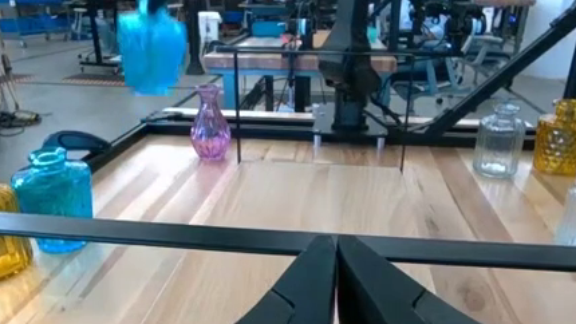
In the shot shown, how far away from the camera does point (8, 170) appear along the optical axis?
2874 millimetres

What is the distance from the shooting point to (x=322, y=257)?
3.46 inches

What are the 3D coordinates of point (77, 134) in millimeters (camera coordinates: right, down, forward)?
(-312, -40, 650)

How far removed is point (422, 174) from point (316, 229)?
0.224 meters

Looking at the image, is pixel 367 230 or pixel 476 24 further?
pixel 476 24

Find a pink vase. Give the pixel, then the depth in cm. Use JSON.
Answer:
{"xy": [210, 130], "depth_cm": 66.5}

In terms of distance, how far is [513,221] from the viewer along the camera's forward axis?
19.41 inches

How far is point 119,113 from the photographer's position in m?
3.970

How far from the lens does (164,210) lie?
1.718 ft

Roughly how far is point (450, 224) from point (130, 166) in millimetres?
457

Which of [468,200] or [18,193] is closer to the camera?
[18,193]

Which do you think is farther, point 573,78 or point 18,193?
point 573,78

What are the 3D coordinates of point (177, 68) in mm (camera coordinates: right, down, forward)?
(-148, -125, 593)

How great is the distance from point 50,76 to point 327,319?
603.8cm

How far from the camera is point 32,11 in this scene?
530.4cm

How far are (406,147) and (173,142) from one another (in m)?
0.400

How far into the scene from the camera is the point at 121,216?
1.670ft

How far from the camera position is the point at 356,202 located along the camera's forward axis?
541 millimetres
